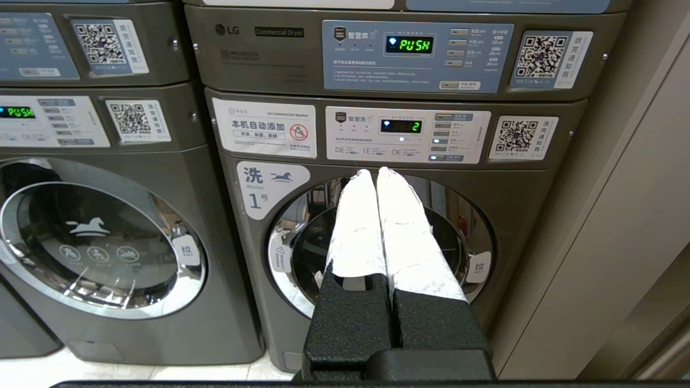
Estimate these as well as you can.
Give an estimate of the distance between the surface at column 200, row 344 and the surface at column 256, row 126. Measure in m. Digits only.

0.841

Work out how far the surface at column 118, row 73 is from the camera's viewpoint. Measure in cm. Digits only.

61.1

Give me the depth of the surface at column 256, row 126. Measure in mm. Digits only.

642

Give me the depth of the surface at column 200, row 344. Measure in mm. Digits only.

1131

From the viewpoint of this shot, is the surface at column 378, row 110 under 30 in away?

yes

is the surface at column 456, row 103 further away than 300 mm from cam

yes

